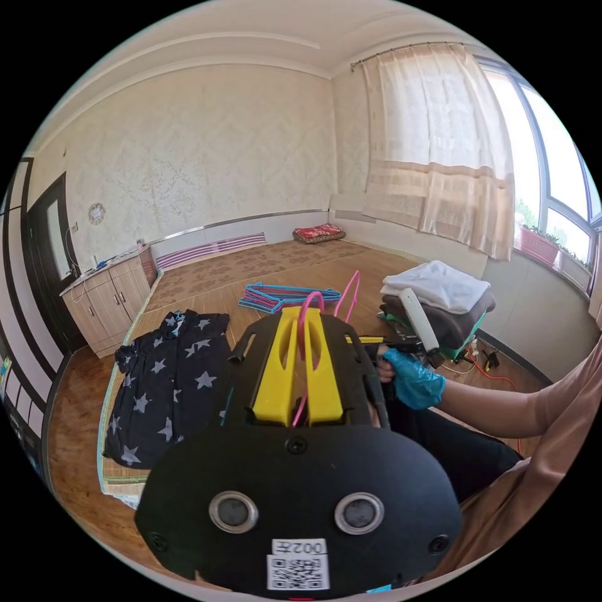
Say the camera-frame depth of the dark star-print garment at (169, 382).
Judging by eye, the dark star-print garment at (169, 382) is 1.4 feet from the camera.
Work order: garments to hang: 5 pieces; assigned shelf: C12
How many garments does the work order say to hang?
The work order says to hang 5 pieces.
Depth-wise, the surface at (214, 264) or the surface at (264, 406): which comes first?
When the surface at (214, 264) and the surface at (264, 406) are compared by distance to the camera, the closer is the surface at (264, 406).
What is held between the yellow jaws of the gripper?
a pink hanger
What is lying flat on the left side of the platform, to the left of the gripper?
a dark shirt with a star print
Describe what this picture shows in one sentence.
A fisheye view of a bright room shows a black and yellow gripper holding a pink hanger above a wide wooden platform with a star-print shirt, more hangers and a stack of folded fabric.
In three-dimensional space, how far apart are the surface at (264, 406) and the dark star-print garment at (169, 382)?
A string stretched from the surface at (264, 406) to the dark star-print garment at (169, 382) would measure 1.9 feet.
